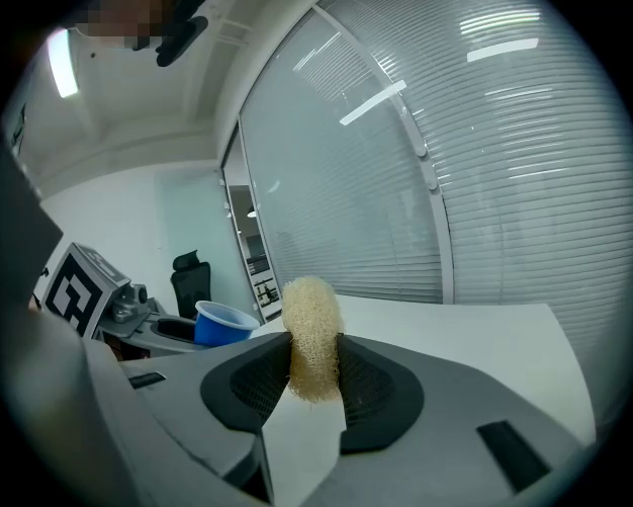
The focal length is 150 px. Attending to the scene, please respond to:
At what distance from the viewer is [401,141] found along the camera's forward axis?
1.122ft

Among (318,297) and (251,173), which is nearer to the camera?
(318,297)

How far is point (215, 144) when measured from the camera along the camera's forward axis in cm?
169.8

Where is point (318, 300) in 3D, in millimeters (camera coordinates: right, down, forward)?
(1, 35, 111)

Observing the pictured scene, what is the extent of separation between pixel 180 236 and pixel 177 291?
0.632 meters

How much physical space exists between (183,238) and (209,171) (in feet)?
3.085

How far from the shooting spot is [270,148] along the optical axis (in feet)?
2.616

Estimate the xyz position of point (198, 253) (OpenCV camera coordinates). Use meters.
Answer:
(-1.345, -0.002, 1.487)

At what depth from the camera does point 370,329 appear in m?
0.345

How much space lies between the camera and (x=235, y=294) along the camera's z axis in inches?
67.11

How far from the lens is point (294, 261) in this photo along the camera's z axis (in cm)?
90.1

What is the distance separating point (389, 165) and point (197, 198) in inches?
80.51

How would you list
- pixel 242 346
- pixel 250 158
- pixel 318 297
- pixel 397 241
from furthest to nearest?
pixel 250 158, pixel 397 241, pixel 318 297, pixel 242 346

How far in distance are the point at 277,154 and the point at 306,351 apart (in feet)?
3.096

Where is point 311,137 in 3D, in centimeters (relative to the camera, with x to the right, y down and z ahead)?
(-1.9, -50.1, 56.5)

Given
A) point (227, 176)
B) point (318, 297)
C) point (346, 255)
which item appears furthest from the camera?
point (227, 176)

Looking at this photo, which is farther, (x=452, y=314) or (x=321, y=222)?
(x=321, y=222)

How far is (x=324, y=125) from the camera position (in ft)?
1.659

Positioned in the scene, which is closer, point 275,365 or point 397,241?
point 275,365

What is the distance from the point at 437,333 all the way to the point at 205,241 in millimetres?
2049

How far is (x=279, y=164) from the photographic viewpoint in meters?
0.773

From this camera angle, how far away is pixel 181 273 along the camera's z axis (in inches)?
46.32

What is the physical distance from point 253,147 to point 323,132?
2.378 feet
